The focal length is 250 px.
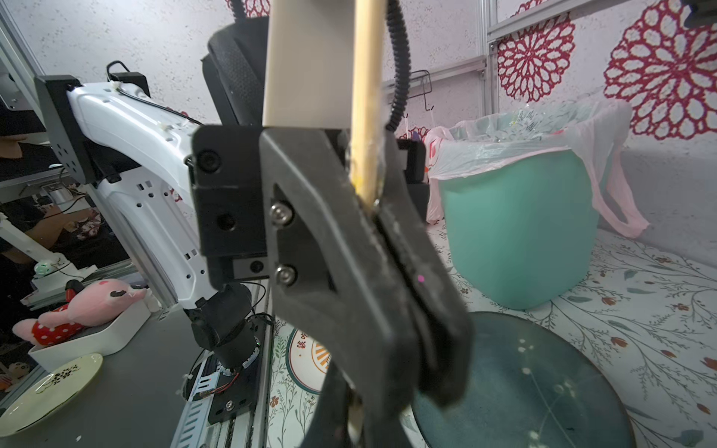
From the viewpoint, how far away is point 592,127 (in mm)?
288

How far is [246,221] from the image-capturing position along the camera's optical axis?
9.3 centimetres

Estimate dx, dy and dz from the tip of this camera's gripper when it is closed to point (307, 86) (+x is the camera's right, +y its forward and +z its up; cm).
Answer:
(-1.9, 0.2, 9.9)

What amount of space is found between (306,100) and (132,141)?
26.2cm

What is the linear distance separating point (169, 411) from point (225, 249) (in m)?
0.49

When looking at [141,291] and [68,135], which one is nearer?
[68,135]

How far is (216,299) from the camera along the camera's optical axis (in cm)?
38.9

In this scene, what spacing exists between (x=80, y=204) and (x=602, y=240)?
1281 millimetres

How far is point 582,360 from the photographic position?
0.30 meters

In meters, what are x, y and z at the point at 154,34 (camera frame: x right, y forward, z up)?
(-0.425, 0.527, 0.363)

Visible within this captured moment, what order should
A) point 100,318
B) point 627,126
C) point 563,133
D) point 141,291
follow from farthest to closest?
point 141,291
point 100,318
point 627,126
point 563,133

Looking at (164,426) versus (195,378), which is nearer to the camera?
(164,426)

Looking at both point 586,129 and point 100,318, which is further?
point 100,318

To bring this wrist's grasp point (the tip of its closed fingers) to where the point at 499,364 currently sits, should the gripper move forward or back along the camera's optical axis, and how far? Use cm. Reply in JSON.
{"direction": "forward", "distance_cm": 23.6}

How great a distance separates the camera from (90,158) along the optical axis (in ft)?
0.97

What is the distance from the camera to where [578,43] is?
19.96 inches

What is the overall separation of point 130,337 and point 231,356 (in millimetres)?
375

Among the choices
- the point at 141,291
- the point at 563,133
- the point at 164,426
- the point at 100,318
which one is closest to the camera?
the point at 563,133

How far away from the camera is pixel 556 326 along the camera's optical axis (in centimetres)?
36.6

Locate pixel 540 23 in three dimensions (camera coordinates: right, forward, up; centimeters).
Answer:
(41.8, 56.3, 41.3)

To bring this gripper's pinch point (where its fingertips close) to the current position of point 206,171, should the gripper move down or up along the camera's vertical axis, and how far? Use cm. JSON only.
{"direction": "up", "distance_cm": 6.6}

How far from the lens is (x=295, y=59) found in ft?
0.30

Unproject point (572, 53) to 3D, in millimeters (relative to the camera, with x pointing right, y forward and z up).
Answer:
(454, 522, 324)

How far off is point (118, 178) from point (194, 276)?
0.15 m

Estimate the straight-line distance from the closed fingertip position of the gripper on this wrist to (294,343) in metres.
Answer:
0.39

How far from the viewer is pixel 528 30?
59.5 cm

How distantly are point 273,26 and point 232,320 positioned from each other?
0.42 meters
